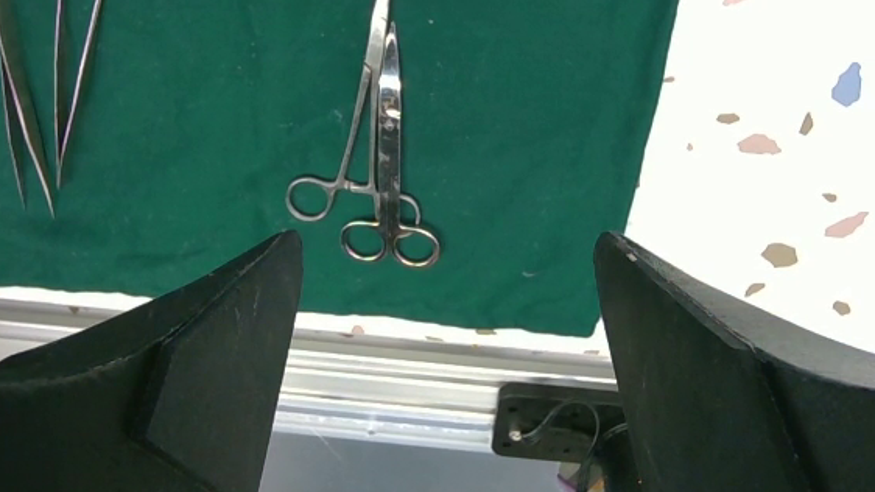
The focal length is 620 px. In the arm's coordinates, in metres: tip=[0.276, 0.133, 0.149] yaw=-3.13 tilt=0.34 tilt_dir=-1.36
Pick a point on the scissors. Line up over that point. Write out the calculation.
Scissors: at (380, 83)
Where the gripper would land: (473, 48)
Error right in the picture ≈ -0.042 m
Error up in the picture ≈ -0.017 m
Picture right, in the arm's axes = (cos(yaw), sin(yaw)) = (cos(-3.13), sin(-3.13)) = (-1.000, -0.012)
Picture up, in the arm's axes = (-sin(yaw), cos(yaw)) = (0.012, -1.000)
Move = error right × picture right + error up × picture up = -0.042 × (-1.000, -0.012) + (-0.017) × (0.012, -1.000) = (0.042, 0.018) m
New position = tip + move = (0.276, 0.133) + (0.042, 0.018) = (0.318, 0.151) m
Length of the move = √(0.042² + 0.018²) = 0.046 m
Lined up already (within 0.02 m)? 0.046 ≥ 0.02, so no
